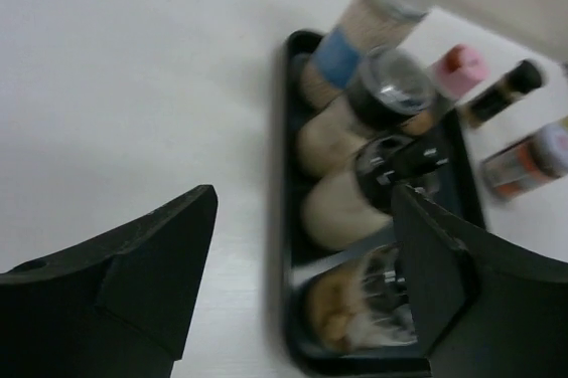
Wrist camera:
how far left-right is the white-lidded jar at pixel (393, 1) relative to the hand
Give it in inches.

I'd say 2.6 in to the right.

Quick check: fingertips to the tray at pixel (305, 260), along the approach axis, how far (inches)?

Approximately 2.2 in.

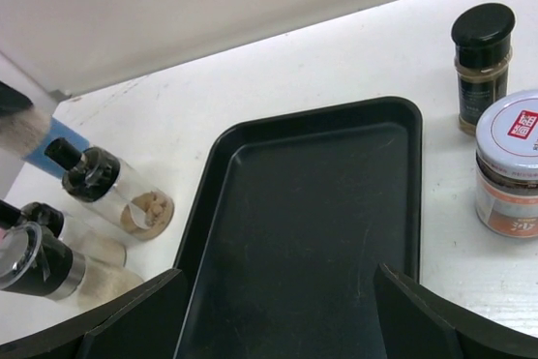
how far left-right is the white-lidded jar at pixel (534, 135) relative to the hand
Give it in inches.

I'd say 5.9 in to the right.

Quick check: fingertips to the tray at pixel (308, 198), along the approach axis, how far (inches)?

Approximately 7.5 in.

